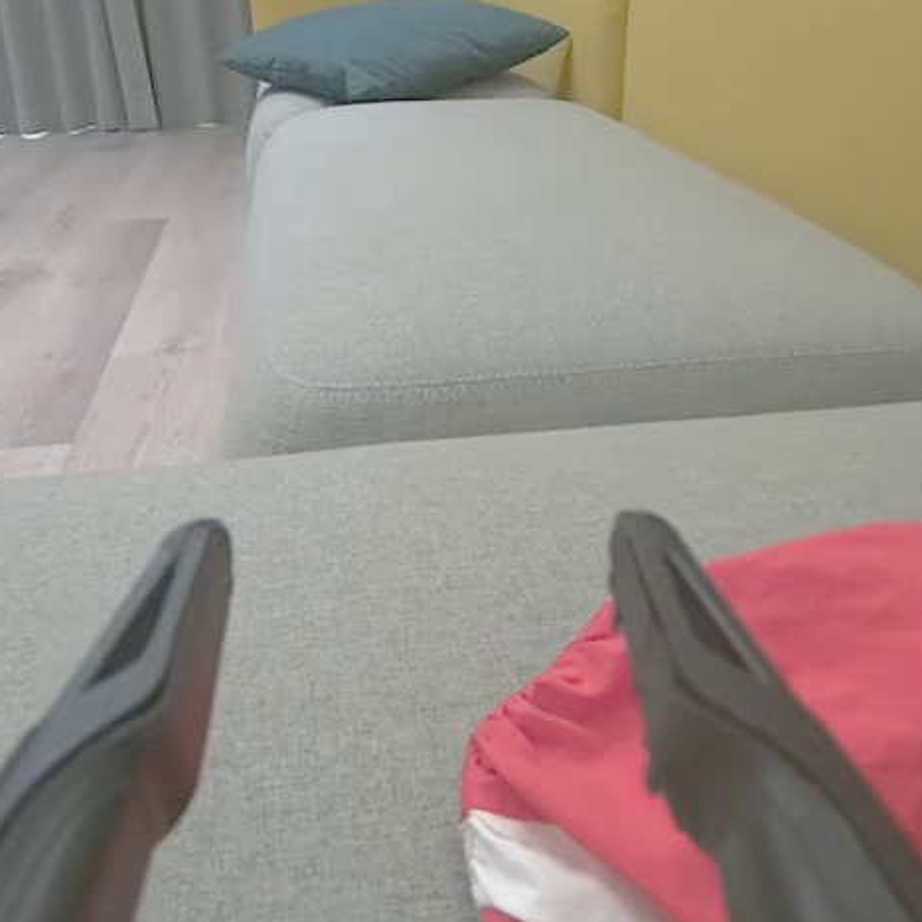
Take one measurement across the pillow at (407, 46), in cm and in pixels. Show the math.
Actual size ~ 65.3 cm
Opposite edges: (221, 58), (566, 37)
Apparent size = sqrt((566 - 221)**2 + (58 - 37)**2) = 346 px
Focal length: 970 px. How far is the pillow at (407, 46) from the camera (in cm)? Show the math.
Depth = focal length * actual size / apparent size = 970 * 65.3 / 346 = 183.1 cm
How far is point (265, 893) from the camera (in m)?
0.251
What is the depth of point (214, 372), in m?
1.530
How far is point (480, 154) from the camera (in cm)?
114.2
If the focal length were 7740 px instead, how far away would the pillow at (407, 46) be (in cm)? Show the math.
Depth = focal length * actual size / apparent size = 7740 * 65.3 / 346 = 1460.8 cm
